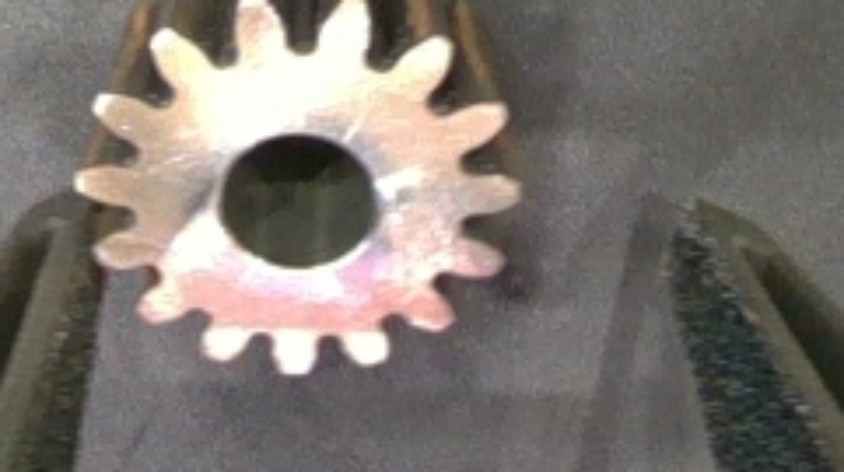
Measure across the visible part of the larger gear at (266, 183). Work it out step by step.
Actual size ~ 4.0 cm
Endpoints: (78, 183), (516, 183)
Size in pixels = 516 - 78 = 438 px
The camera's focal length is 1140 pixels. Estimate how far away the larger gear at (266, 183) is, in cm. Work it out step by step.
Distance from the camera = focal length * actual size / size in pixels = 1140 * 4.0 / 438 = 10.4 cm
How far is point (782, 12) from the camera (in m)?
0.124
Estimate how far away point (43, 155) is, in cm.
13.4
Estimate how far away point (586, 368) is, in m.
0.152
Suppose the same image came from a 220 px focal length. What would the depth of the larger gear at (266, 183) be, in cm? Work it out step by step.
Distance from the camera = focal length * actual size / size in pixels = 220 * 4.0 / 438 = 2.0 cm
